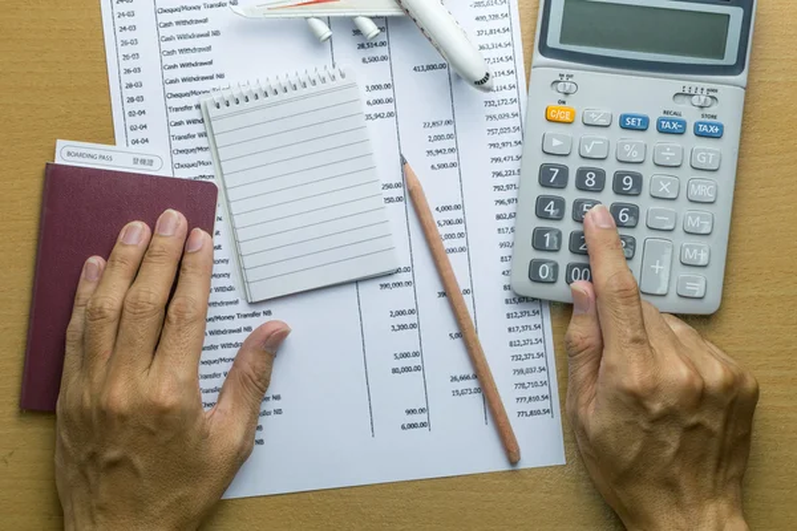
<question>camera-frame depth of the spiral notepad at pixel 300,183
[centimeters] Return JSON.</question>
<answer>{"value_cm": 68.1}</answer>
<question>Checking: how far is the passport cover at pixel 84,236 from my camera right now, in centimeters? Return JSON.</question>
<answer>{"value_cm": 68.0}</answer>
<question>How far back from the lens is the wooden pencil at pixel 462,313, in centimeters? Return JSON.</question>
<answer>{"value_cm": 68.1}</answer>
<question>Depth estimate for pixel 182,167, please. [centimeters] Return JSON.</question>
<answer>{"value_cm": 68.6}</answer>
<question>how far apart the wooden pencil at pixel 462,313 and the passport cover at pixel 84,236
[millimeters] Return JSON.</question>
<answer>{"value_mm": 196}</answer>
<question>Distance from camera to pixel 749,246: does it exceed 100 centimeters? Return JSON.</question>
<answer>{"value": false}</answer>
